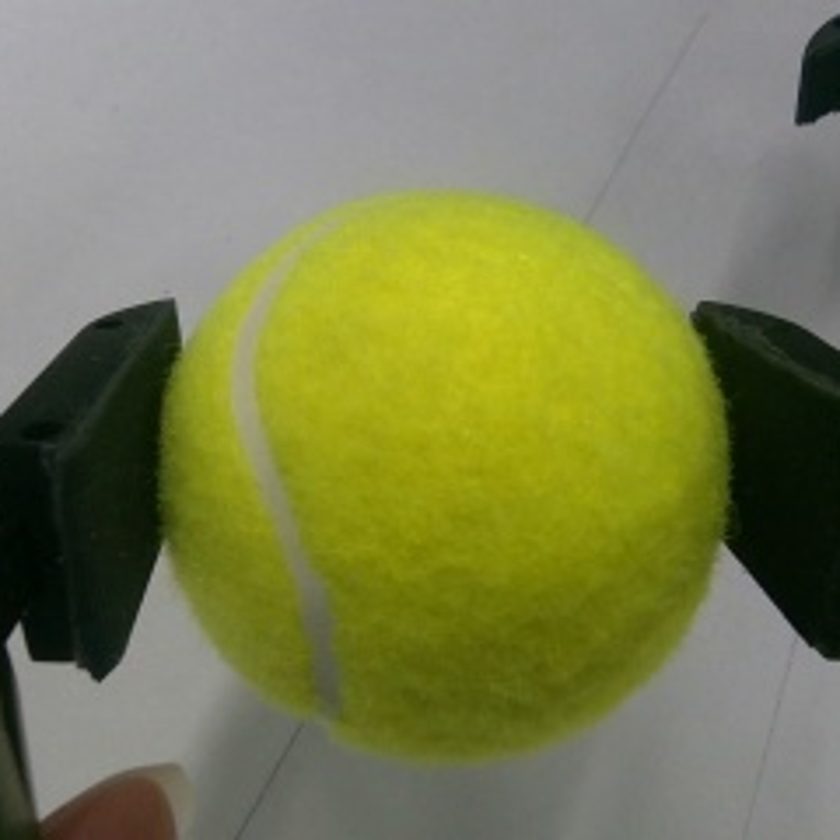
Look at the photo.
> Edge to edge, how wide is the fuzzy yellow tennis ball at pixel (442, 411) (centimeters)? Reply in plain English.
For the fuzzy yellow tennis ball at pixel (442, 411), the width is 7 centimeters.
